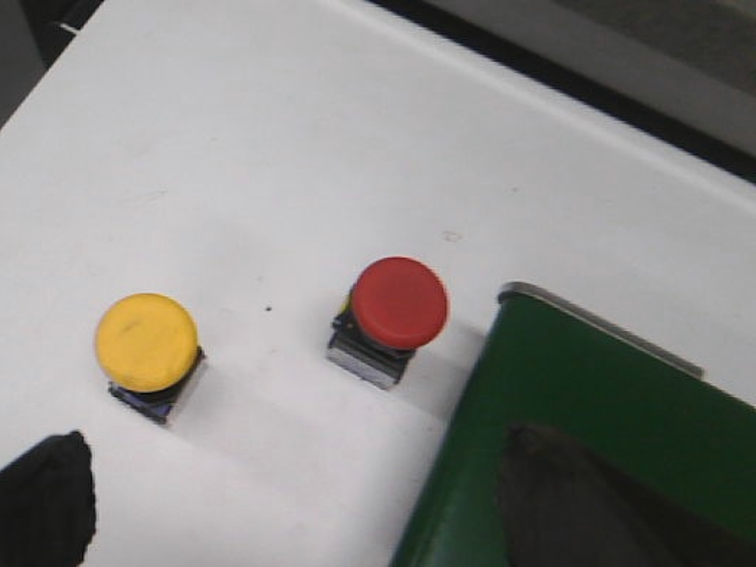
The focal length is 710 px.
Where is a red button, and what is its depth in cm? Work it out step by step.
Position in the image: (399, 301)
Opposite edges: (352, 303), (448, 303)
Span in pixels = 448 - 352 = 96 px
Actual span ≈ 3.8 cm
Depth = focal length · actual span / span in pixels = 710 · 3.8 / 96 = 28.1 cm
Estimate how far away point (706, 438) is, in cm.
27.7
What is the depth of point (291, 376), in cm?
33.9
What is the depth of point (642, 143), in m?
0.403
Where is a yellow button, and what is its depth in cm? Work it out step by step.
Position in the image: (146, 334)
Opposite edges: (95, 343), (196, 343)
Span in pixels = 196 - 95 = 101 px
Actual span ≈ 3.7 cm
Depth = focal length · actual span / span in pixels = 710 · 3.7 / 101 = 26.0 cm
